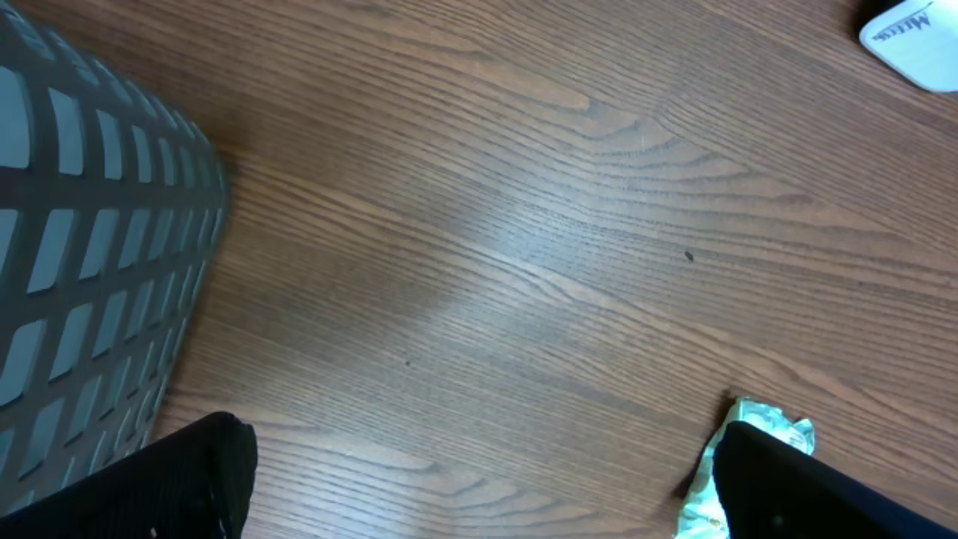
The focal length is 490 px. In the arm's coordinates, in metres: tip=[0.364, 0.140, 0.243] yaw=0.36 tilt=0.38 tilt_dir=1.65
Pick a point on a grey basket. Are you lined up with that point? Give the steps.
Grey basket: at (114, 192)
Where the gripper would land: (440, 284)
Offset right in the picture ~ -0.116 m
Offset up in the picture ~ 0.052 m
Picture right, in the arm's axes = (cos(yaw), sin(yaw)) = (cos(0.36), sin(0.36)) = (0.936, 0.352)
Picture up, in the arm's axes = (-sin(yaw), cos(yaw)) = (-0.352, 0.936)
Move = offset right * picture right + offset up * picture up = -0.116 * (0.936, 0.352) + 0.052 * (-0.352, 0.936) = (-0.127, 0.008) m
New position = tip + move = (0.364, 0.140) + (-0.127, 0.008) = (0.237, 0.148) m
Distance to move = sqrt((-0.127)**2 + 0.008**2) = 0.127 m
Lined up (within 0.02 m)? 0.127 >= 0.02, so no
